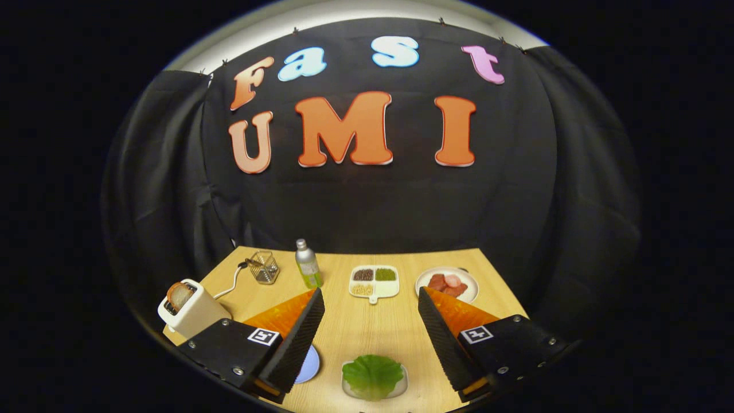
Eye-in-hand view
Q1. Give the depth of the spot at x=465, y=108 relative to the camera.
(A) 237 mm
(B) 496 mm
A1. (B) 496 mm

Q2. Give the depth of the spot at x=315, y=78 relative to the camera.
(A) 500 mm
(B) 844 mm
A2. (A) 500 mm

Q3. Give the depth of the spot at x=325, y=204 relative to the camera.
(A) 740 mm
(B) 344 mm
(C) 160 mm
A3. (A) 740 mm

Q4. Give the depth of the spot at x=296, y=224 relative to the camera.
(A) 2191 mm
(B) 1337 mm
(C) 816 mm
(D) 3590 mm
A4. (C) 816 mm

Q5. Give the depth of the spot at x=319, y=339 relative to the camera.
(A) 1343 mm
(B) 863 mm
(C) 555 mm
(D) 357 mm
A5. (D) 357 mm

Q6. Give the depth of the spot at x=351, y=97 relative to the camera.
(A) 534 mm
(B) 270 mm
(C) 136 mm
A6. (A) 534 mm

